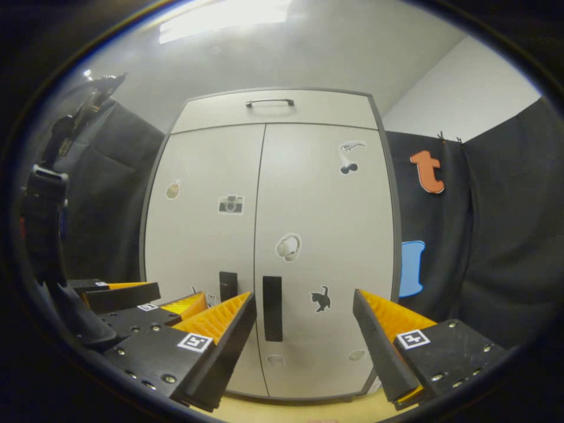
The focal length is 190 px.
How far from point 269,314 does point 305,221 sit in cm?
19.1

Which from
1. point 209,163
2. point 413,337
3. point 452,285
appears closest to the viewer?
point 413,337

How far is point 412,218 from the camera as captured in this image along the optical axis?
0.644 m

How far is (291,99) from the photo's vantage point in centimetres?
39.8

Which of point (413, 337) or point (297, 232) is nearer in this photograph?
point (413, 337)

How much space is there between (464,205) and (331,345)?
87.4cm

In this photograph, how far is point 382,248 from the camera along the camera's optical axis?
0.284m

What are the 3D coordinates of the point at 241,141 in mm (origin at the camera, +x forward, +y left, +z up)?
(362, 88, 164)

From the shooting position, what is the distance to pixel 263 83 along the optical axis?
1246mm

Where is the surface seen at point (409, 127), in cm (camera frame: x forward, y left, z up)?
(106.6, -96.0, 75.4)

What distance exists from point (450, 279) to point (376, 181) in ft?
2.404

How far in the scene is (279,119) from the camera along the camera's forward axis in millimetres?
377

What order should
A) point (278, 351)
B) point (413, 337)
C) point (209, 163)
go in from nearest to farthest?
point (413, 337) < point (278, 351) < point (209, 163)

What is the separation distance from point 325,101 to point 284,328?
56.7 cm

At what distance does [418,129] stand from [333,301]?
1427mm

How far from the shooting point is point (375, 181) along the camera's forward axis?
31.8 cm

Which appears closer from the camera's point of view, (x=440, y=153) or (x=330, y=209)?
(x=330, y=209)

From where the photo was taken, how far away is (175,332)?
6.9 cm

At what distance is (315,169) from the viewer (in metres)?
0.332

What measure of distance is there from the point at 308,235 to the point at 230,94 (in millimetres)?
467

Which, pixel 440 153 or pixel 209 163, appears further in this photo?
pixel 440 153

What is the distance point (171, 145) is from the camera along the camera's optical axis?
37.2 centimetres

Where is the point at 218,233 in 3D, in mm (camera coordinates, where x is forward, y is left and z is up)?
(311, 110, -42)
